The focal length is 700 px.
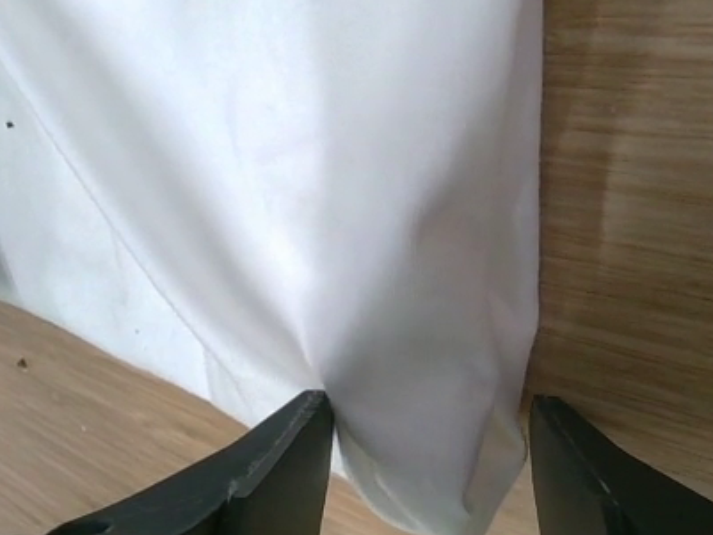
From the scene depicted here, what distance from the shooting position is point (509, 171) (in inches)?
4.99

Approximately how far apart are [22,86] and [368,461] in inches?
5.54

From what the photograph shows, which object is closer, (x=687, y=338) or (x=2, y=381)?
(x=687, y=338)

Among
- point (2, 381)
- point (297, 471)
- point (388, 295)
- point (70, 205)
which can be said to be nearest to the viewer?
point (297, 471)

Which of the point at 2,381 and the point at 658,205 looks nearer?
the point at 658,205

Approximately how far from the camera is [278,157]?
0.497 ft

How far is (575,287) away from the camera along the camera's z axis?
0.134 metres

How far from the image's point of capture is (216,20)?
0.515ft

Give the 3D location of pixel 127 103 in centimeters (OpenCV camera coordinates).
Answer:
(-5.6, -4.0, 18.2)

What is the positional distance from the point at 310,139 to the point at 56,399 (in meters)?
0.222

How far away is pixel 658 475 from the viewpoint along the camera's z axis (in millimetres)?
90

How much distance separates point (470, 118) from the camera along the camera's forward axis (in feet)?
0.395

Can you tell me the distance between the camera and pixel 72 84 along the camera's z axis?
0.633ft

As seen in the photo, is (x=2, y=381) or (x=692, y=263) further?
(x=2, y=381)

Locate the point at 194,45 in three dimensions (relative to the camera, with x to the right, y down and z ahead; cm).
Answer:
(-3.5, -4.9, 16.3)

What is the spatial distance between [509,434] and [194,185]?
0.094 metres

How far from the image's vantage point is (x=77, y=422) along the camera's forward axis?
1.001 feet

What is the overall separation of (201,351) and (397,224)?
0.081m

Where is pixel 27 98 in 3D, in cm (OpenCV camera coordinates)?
(-9.0, -4.6, 20.9)

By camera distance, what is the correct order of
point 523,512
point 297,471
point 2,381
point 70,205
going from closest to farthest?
point 297,471 < point 523,512 < point 70,205 < point 2,381

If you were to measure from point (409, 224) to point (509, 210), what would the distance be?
0.019 m

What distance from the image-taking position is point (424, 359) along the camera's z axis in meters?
0.134

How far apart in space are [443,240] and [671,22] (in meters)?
0.053
